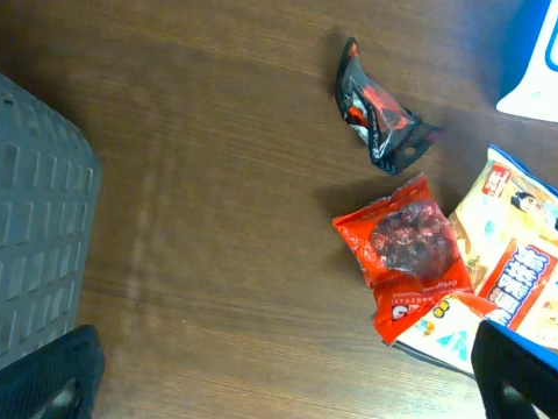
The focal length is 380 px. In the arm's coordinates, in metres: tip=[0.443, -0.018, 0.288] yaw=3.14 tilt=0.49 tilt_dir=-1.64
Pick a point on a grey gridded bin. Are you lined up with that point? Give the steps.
Grey gridded bin: at (8, 169)
Going straight down, the gripper lands at: (278, 251)
Gap right in the picture: about -0.161 m
Gap up in the picture: about 0.060 m
Picture right, in the arm's axes = (cos(yaw), sin(yaw)) = (cos(3.14), sin(3.14)) = (-1.000, 0.002)
Picture up, in the arm's axes = (-sin(yaw), cos(yaw)) = (-0.002, -1.000)
Move = gap right * picture right + gap up * picture up = -0.161 * (-1.000, 0.002) + 0.060 * (-0.002, -1.000) = (0.161, -0.060) m
Target = tip + move = (0.443, -0.018) + (0.161, -0.060) = (0.604, -0.078) m
Length of the move = sqrt(0.161^2 + (-0.060)^2) = 0.172 m
Lined up (within 0.02 m)? 0.172 >= 0.02, so no
